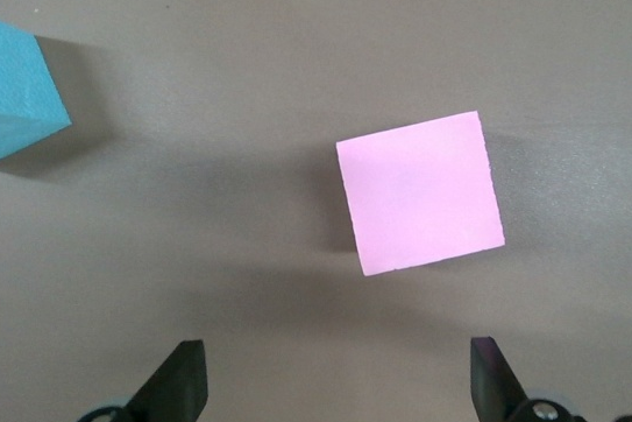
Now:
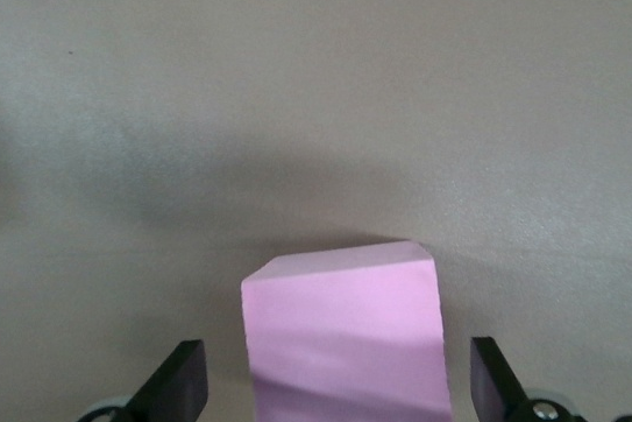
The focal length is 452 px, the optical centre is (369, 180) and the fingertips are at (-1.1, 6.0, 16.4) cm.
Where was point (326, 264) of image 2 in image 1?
[393, 132]
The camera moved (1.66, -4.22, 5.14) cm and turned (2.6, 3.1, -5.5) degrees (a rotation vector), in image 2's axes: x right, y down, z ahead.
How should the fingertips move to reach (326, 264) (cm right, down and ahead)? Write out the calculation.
Same point in image 1: (393, 132)
Lens distortion: small
Corrected for the turn = (393, 132) rotated by (-2.6, -3.1, 5.5) degrees = (372, 154)
Shift in y = 154 - 264 = -110 px
Pixels from centre = 154 - 180 = -26 px
Depth = (focal length * move down - pixels from centre * move ahead) / shift = (452 * (-4.22) - (-26) * 5.14) / (-110) = (-1907.44 - (-133.64)) / (-110) = -1773.8 / (-110) = 16.1 cm
Right of the camera = (x - centre x) * depth / focal length = (326 - 369) * 16.1 / 452 = -1.5 cm
Down from the camera = (y - centre y) * depth / focal length = (264 - 180) * 16.1 / 452 = 3.0 cm
From the fingertips = (right, down, depth) - fingertips = (-1.5, 3.0, 16.1) - (-1.1, 6.0, 16.4) = (-0.4, -3.0, -0.3) cm
Would closing now pinch that exact spot? no
